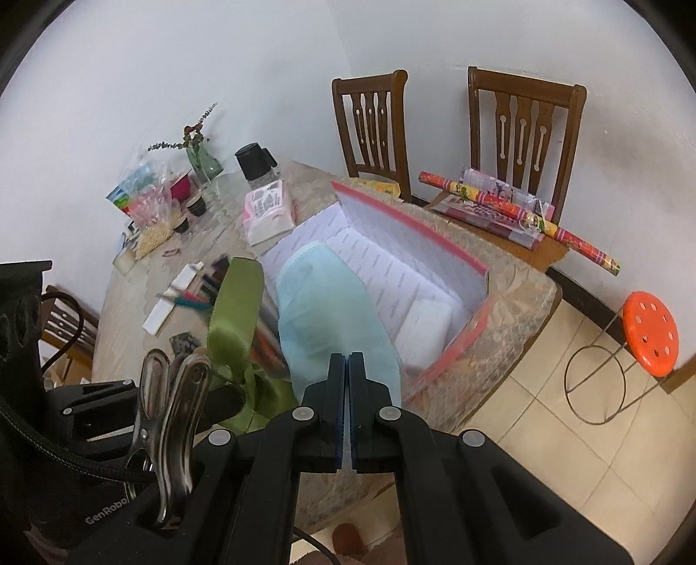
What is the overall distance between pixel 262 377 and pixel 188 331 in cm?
35.2

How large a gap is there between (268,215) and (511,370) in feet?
1.480

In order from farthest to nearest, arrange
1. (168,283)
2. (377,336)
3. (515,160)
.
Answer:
(515,160)
(168,283)
(377,336)

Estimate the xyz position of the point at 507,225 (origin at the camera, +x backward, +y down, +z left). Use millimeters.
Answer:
(-695, -201, -484)

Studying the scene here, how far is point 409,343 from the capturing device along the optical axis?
25.2cm

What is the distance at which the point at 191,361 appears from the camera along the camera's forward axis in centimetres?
6.6

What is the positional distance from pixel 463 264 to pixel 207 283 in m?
0.239

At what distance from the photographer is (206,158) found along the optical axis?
3.128 ft

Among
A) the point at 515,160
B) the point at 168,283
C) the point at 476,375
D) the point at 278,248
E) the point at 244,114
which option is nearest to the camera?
the point at 476,375

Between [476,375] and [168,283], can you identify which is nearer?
[476,375]

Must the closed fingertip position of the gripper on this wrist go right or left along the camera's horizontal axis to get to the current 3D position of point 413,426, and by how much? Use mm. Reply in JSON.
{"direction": "right", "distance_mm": 18}

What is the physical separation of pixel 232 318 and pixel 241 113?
131.9cm

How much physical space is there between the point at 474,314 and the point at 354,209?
238mm

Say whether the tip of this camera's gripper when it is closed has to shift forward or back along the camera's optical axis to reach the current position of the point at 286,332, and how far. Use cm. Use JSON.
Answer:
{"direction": "forward", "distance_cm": 1.9}

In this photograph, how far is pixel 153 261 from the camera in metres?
0.652

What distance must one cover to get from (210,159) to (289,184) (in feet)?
2.083

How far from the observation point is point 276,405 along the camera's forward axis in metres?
0.134

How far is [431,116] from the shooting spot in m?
0.971

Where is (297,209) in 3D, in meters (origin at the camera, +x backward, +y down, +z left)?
(-0.543, -0.175, 0.109)

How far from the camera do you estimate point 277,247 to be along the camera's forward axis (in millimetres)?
389

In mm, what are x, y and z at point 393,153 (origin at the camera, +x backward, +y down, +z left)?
(-985, -569, -183)

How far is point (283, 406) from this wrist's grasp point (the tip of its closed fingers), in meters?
0.046

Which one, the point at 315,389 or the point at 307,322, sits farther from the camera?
the point at 307,322

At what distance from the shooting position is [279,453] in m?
0.060

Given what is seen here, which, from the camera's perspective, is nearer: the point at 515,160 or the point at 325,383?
the point at 325,383

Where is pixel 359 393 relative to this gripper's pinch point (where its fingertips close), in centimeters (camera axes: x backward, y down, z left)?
(3.7, 0.0, -0.3)

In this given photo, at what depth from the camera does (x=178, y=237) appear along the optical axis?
694 millimetres
